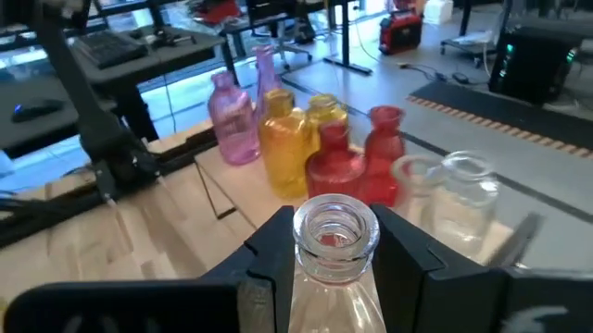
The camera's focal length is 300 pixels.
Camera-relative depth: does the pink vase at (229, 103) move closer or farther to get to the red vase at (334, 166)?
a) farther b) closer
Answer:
b
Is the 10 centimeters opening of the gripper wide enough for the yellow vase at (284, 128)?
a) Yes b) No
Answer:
a
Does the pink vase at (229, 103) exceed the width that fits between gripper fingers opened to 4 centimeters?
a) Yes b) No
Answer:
a
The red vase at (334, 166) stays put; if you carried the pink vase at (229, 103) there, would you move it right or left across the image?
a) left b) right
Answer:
b
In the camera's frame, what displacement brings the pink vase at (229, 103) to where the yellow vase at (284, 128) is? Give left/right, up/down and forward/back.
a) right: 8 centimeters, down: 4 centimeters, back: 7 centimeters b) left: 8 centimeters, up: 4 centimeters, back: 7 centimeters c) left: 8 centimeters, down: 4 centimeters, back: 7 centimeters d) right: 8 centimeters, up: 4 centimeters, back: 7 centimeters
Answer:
a
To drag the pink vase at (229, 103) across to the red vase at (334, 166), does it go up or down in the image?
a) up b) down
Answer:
b
